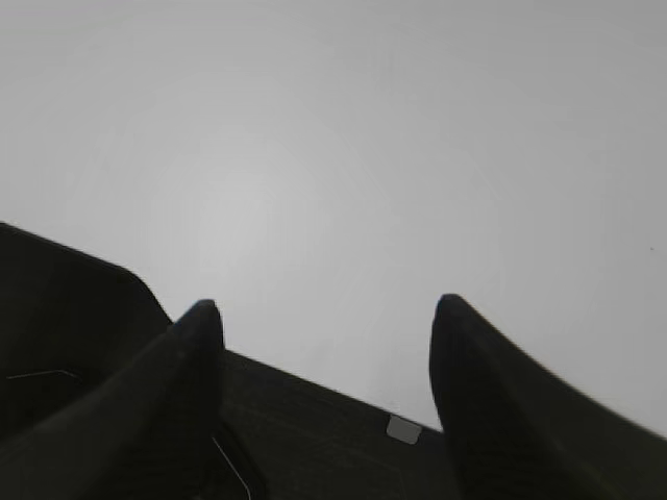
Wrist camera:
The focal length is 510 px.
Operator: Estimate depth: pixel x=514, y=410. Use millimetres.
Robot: 75 millimetres, roughly.
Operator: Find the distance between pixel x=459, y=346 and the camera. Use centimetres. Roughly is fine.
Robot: The depth is 10 centimetres.
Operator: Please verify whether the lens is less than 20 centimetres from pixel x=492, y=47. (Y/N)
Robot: N
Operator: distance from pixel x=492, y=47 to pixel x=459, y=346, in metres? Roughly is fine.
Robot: That's roughly 0.35 metres.
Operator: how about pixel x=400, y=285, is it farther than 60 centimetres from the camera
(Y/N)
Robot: N
